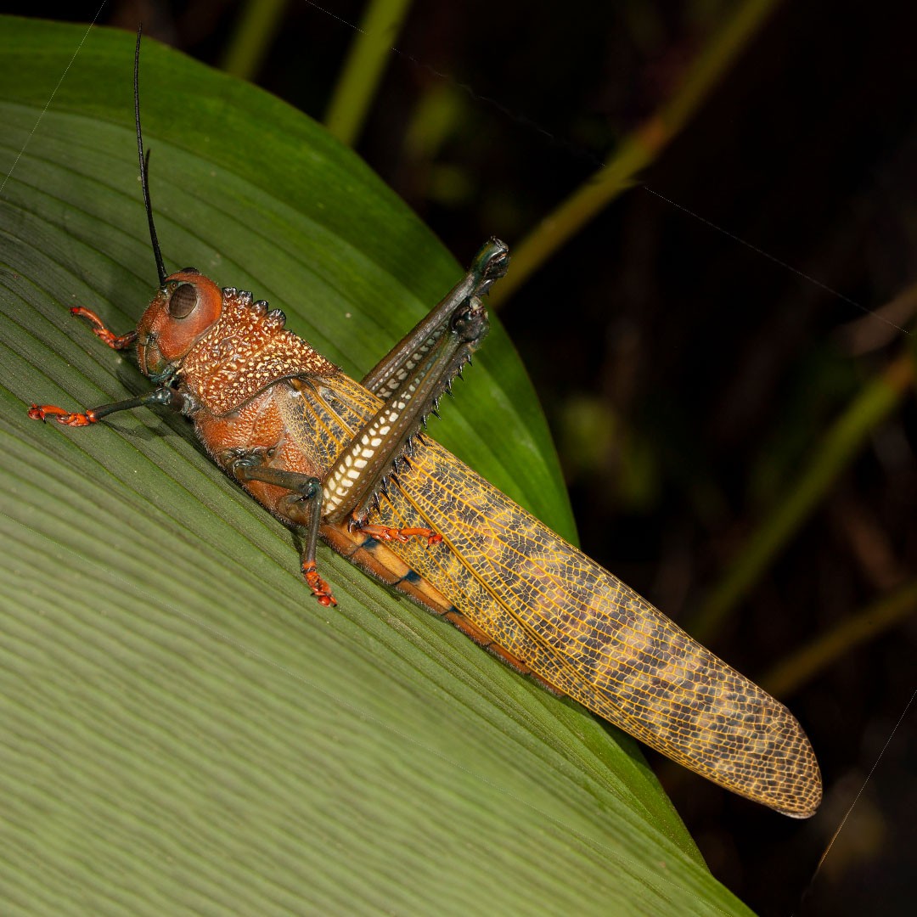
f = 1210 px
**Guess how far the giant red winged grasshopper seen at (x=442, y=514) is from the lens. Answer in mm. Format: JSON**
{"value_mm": 157}

